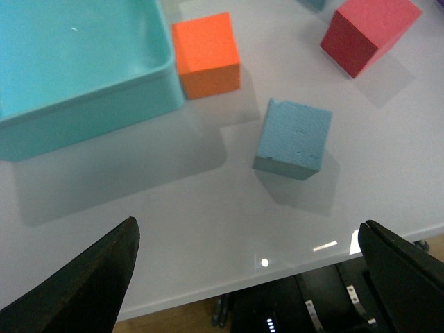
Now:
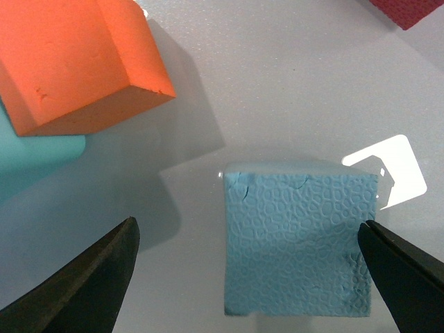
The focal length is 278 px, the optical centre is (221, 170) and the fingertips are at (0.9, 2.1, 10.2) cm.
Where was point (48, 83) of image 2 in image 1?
[201, 56]
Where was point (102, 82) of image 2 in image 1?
[226, 59]
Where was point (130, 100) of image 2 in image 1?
[228, 76]
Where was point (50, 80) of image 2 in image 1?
[202, 55]
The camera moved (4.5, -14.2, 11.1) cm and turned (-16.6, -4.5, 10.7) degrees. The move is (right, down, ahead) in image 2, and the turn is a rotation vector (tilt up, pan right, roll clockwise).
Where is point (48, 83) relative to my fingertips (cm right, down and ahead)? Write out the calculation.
Same point in image 1: (201, 56)
Lens distortion: small
Without the rotation = (201, 56) rotated by (16.6, 4.5, -10.7) degrees = (188, -47)
Shift in x = 188 - 48 = 140 px
Pixels from centre = 188 - 221 = -33 px
Depth = (focal length · move right - pixels from centre · move ahead) / shift = (278 · 4.5 - (-33) · 11.1) / 140 = (1251 - (-366.3)) / 140 = 1617.3 / 140 = 11.6 cm
Right of the camera = (x - centre x) · depth / focal length = (48 - 221) · 11.6 / 278 = -7.2 cm
Down from the camera = (y - centre y) · depth / focal length = (83 - 170) · 11.6 / 278 = -3.6 cm
Offset = (right, down, depth) - fingertips = (-7.2, -3.6, 11.6) - (0.9, 2.1, 10.2) = (-8.1, -5.7, 1.4) cm
Between the fingers? no
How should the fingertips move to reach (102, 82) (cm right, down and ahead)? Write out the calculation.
Same point in image 1: (226, 59)
Lens distortion: small
Without the rotation = (226, 59) rotated by (16.6, 4.5, -10.7) degrees = (218, -51)
Shift in y = -51 - 82 = -133 px
Pixels from centre = -51 - 170 = -221 px
Depth = (focal length · move down - pixels from centre · move ahead) / shift = (278 · (-14.2) - (-221) · 11.1) / (-133) = (-3947.6 - (-2453.1)) / (-133) = -1494.5 / (-133) = 11.2 cm
Right of the camera = (x - centre x) · depth / focal length = (102 - 221) · 11.2 / 278 = -4.8 cm
Down from the camera = (y - centre y) · depth / focal length = (82 - 170) · 11.2 / 278 = -3.5 cm
Offset = (right, down, depth) - fingertips = (-4.8, -3.5, 11.2) - (0.9, 2.1, 10.2) = (-5.7, -5.6, 1.0) cm
Between the fingers? no
